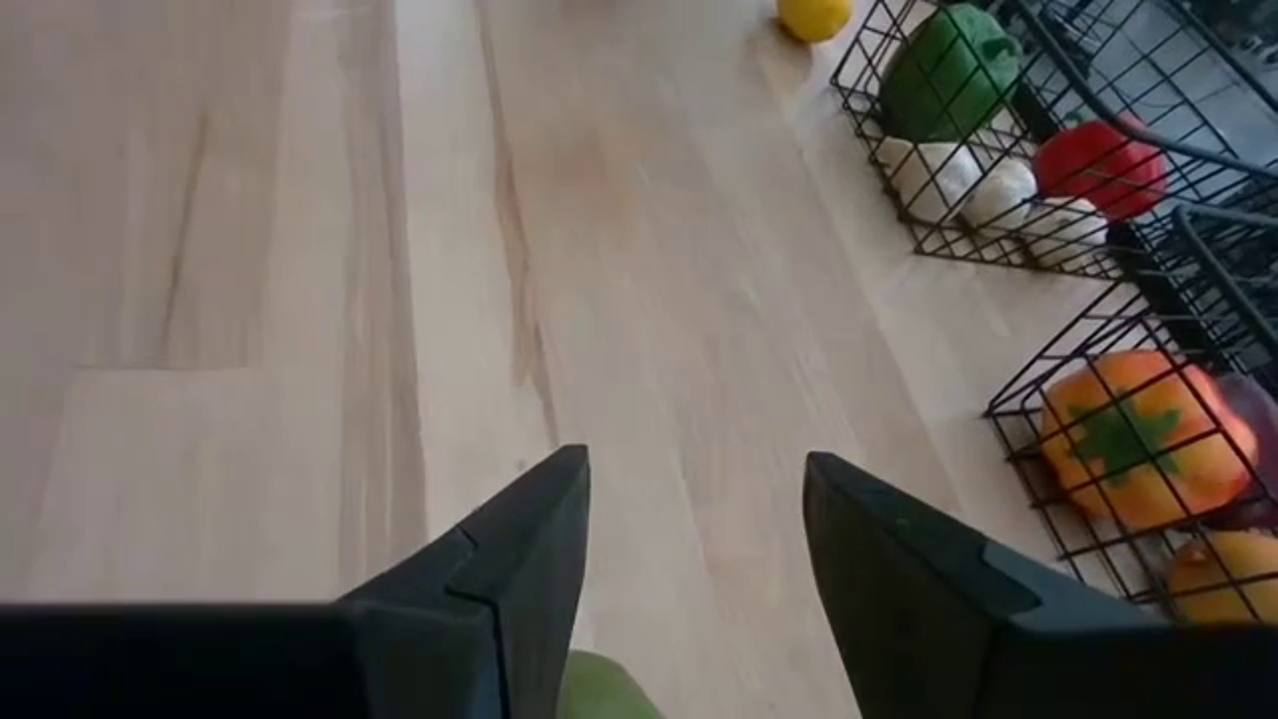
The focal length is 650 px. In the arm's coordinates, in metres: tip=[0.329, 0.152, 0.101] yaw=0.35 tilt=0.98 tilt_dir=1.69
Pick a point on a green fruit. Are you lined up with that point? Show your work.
Green fruit: pixel (592, 690)
Spot straight below the gripper: (556, 620)
Gap right in the picture ≈ 0.003 m
Gap up in the picture ≈ -0.023 m
Picture right, in the arm's axes = (cos(yaw), sin(yaw)) = (cos(0.35), sin(0.35)) = (0.939, 0.343)
Picture up, in the arm's axes = (-sin(yaw), cos(yaw)) = (-0.343, 0.939)
Move = gap right * picture right + gap up * picture up = 0.003 * (0.939, 0.343) + (-0.023) * (-0.343, 0.939) = (0.011, -0.021) m
New position = tip + move = (0.329, 0.152) + (0.011, -0.021) = (0.340, 0.131) m
Length of the move = sqrt(0.011^2 + (-0.021)^2) = 0.024 m
Lined up (within 0.02 m)? 0.024 >= 0.02, so no
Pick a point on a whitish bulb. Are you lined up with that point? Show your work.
Whitish bulb: pixel (943, 160)
Spot straight below the gripper: (556, 620)
Gap right in the picture ≈ 0.209 m
Gap up in the picture ≈ 0.272 m
Picture right, in the arm's axes = (cos(yaw), sin(yaw)) = (cos(0.35), sin(0.35)) = (0.939, 0.343)
Picture up, in the arm's axes = (-sin(yaw), cos(yaw)) = (-0.343, 0.939)
Move = gap right * picture right + gap up * picture up = 0.209 * (0.939, 0.343) + 0.272 * (-0.343, 0.939) = (0.103, 0.327) m
New position = tip + move = (0.329, 0.152) + (0.103, 0.327) = (0.432, 0.479) m
Length of the move = sqrt(0.103^2 + 0.327^2) = 0.343 m
Lined up (within 0.02 m)? 0.343 >= 0.02, so no
